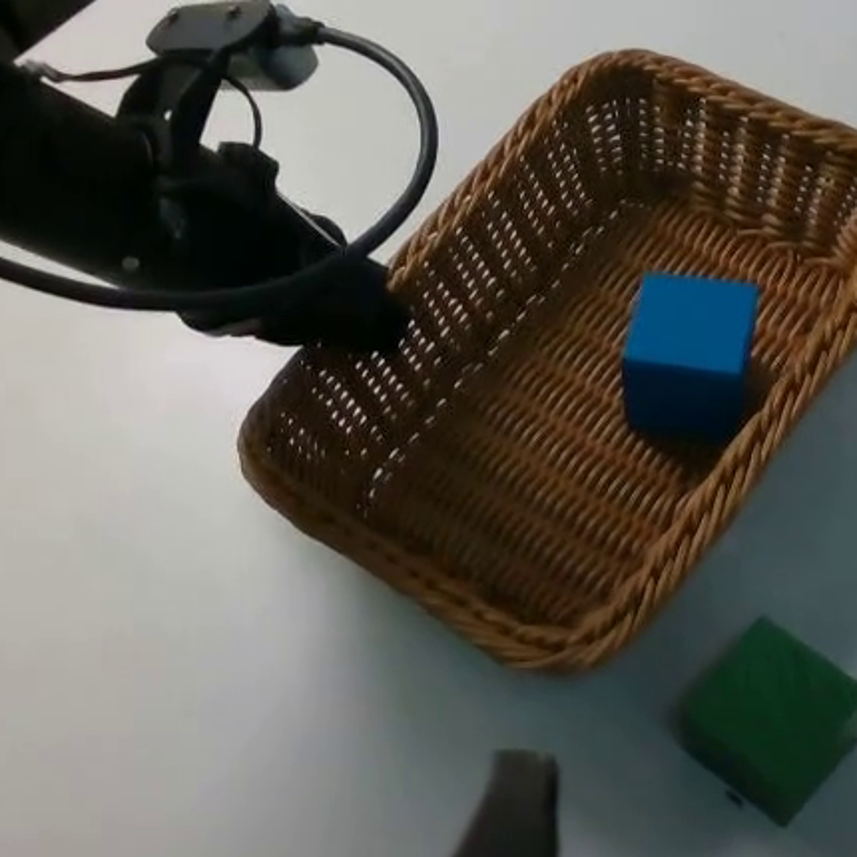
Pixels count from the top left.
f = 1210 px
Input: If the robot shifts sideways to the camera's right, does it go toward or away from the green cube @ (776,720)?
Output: toward
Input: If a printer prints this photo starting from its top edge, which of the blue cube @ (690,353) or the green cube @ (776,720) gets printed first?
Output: the blue cube
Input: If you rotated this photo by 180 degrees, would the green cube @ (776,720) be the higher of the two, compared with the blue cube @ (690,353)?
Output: yes
